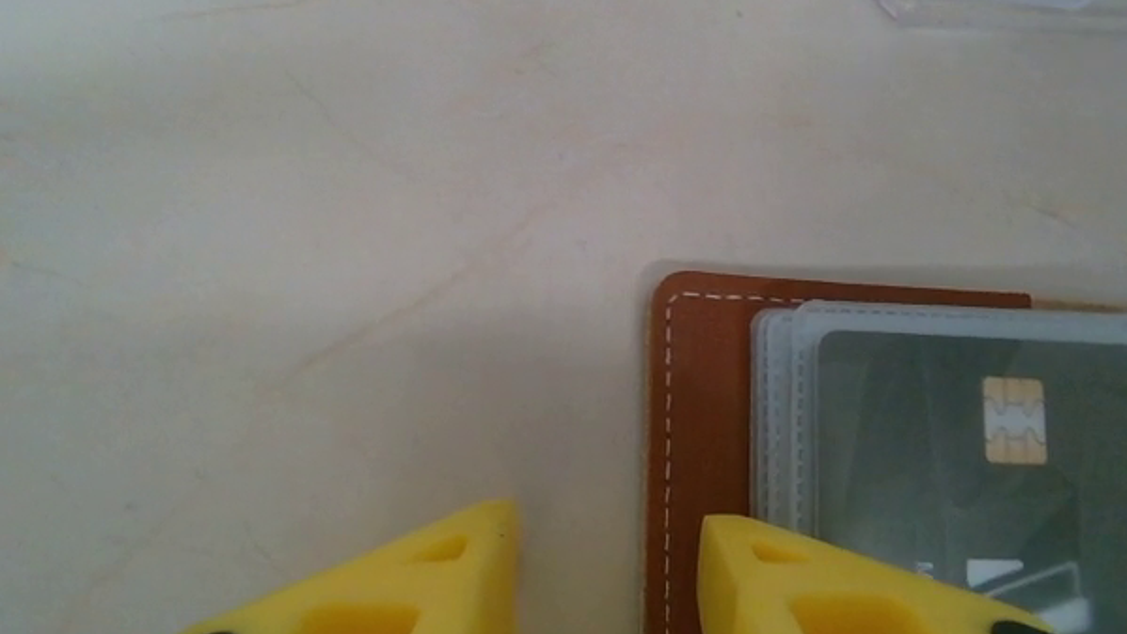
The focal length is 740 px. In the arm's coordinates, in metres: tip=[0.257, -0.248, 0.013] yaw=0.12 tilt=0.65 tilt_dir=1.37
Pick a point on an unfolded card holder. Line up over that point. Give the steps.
Unfolded card holder: pixel (685, 446)
Where the gripper would land: (609, 548)
Gap right in the picture ~ 0.011 m
Gap up in the picture ~ 0.013 m
Picture right, in the arm's axes = (cos(yaw), sin(yaw)) = (cos(0.12), sin(0.12)) = (0.993, 0.120)
Picture up, in the arm's axes = (-sin(yaw), cos(yaw)) = (-0.120, 0.993)
Move = gap right * picture right + gap up * picture up = 0.011 * (0.993, 0.120) + 0.013 * (-0.120, 0.993) = (0.009, 0.014) m
Target = tip + move = (0.257, -0.248) + (0.009, 0.014) = (0.266, -0.234) m
Distance to move = sqrt(0.009**2 + 0.014**2) = 0.017 m
Lined up before the move (within 0.02 m)? 0.017 < 0.02, so yes
